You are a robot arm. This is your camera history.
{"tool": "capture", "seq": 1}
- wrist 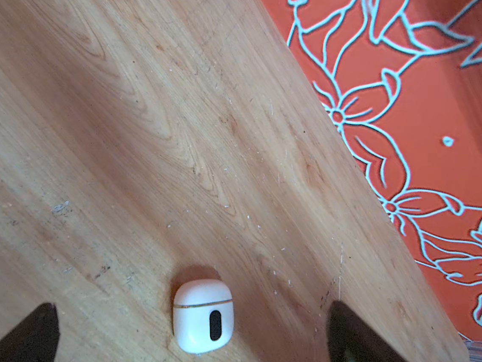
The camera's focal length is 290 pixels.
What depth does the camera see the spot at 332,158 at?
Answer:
20.3 in
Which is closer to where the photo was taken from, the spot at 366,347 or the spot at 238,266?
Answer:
the spot at 366,347
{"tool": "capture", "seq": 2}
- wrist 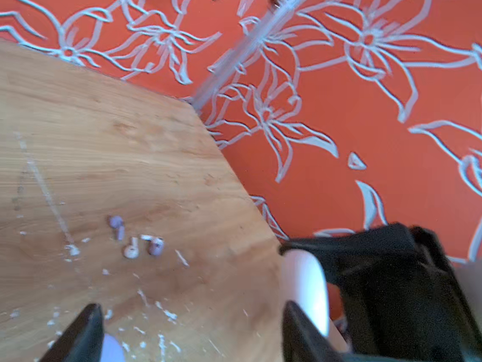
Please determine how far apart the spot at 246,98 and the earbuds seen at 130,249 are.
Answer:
25.0 in
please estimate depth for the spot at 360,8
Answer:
29.6 in
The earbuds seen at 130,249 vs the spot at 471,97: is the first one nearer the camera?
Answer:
yes
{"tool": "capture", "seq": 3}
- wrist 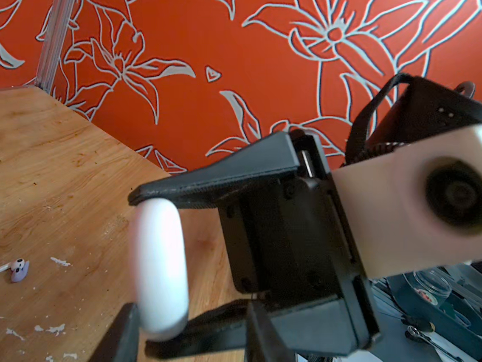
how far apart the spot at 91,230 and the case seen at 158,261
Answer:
16.6 in
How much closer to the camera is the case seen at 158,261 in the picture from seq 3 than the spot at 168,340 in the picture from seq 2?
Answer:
10.0 in
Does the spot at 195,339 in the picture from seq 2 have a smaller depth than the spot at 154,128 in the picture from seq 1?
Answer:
no
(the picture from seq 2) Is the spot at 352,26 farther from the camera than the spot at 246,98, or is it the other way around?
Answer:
the spot at 246,98
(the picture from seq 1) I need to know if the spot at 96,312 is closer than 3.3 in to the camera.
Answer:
no
